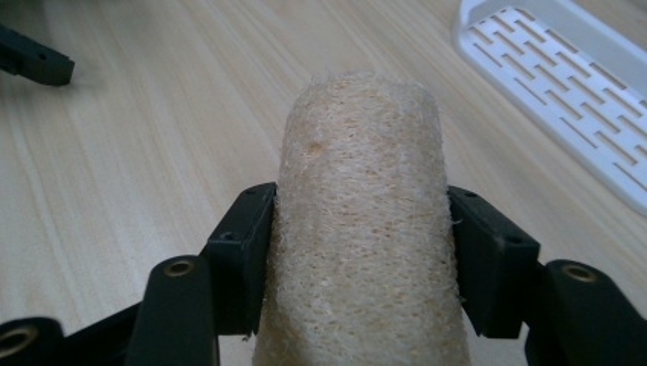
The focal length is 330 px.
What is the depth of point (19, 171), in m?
0.161
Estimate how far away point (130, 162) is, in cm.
16.3
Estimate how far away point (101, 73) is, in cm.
18.7
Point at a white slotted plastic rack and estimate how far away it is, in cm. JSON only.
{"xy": [560, 63], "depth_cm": 18.5}
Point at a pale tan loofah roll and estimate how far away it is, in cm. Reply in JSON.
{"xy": [362, 307], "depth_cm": 6.6}
